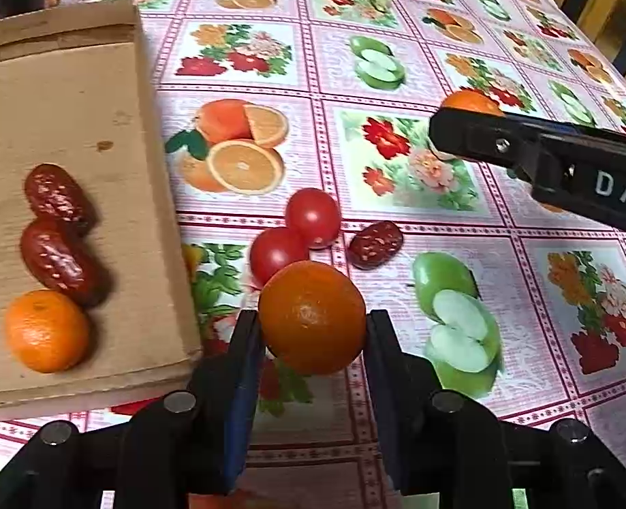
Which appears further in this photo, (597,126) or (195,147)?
(597,126)

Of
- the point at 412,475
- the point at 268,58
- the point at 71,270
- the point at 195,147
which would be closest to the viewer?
the point at 412,475

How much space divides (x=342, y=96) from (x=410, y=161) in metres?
0.078

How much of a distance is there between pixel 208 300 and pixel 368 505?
119 millimetres

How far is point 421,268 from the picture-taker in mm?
232

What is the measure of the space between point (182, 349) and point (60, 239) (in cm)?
7.4

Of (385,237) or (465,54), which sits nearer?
(385,237)

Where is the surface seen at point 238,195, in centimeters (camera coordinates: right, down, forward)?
(-4.2, -3.3, 23.6)

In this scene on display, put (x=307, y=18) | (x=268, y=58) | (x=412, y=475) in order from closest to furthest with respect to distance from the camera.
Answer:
(x=412, y=475)
(x=268, y=58)
(x=307, y=18)

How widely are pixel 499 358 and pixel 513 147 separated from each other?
124 millimetres

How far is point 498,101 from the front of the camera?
0.351 meters

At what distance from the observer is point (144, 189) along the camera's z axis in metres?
0.221

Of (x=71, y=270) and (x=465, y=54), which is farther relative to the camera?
(x=465, y=54)

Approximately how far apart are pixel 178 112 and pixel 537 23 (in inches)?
23.14

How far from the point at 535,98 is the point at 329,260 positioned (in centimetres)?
31.5

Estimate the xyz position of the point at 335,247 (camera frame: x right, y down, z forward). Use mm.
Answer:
(12, -4, 229)

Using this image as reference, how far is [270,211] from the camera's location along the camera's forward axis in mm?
234

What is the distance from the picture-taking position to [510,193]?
28.2cm

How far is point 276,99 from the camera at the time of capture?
291mm

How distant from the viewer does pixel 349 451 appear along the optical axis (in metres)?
0.167

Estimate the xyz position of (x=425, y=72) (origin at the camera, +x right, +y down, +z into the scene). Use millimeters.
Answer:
(104, -166, 352)

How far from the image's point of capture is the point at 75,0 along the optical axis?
1.138ft

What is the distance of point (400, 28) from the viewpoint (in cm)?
39.6
